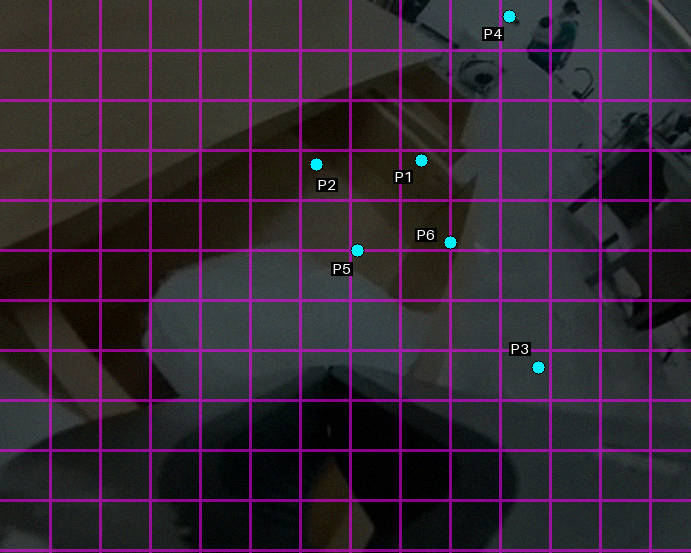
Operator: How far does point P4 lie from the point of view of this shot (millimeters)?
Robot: 3140
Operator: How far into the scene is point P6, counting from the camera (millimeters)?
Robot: 236
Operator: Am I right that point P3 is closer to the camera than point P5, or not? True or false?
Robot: false
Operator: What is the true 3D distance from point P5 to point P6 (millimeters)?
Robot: 79
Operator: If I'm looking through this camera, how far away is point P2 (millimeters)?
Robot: 278
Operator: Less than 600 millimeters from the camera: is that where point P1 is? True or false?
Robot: true
